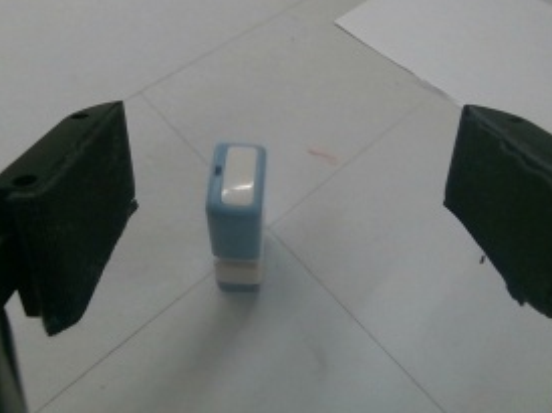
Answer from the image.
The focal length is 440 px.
Is the stamp small enough across to fit a 3.2 centimetres opening? Return a boolean. -> true
